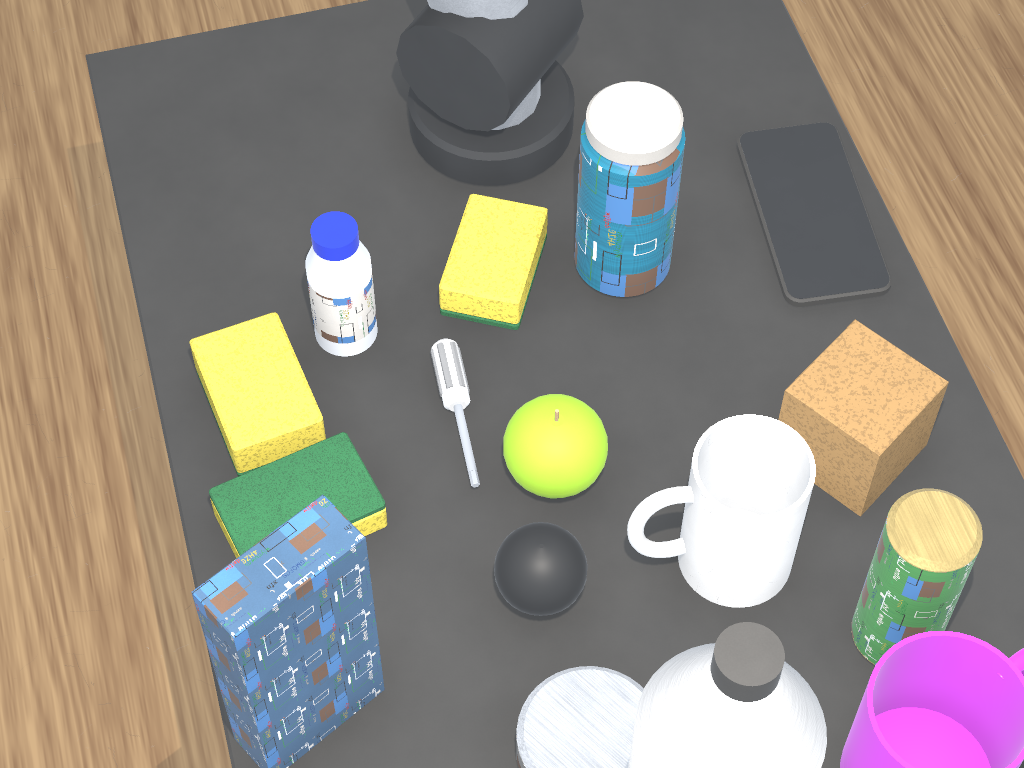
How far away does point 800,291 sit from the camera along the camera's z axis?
127.7cm

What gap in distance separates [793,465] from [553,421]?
15.0cm

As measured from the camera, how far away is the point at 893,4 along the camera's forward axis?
94.26 inches

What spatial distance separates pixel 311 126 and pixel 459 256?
18.7 cm

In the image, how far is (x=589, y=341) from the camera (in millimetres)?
1263

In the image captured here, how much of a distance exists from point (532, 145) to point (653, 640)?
0.377 m

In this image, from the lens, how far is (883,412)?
1.143 meters

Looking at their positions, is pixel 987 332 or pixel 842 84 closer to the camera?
pixel 987 332

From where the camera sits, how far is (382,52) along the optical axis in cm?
141.3

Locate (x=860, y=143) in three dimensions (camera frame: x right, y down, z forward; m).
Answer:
(0.422, -0.291, 2.261)

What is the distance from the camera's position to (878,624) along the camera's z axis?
1.089 metres

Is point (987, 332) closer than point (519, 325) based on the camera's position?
No

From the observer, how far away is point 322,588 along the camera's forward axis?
3.175ft

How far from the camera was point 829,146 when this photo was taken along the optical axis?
1351mm

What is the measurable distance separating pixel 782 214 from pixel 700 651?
1.751 ft

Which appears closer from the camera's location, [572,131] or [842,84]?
[572,131]

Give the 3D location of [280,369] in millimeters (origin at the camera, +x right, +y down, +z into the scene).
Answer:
(-149, -9, 1204)
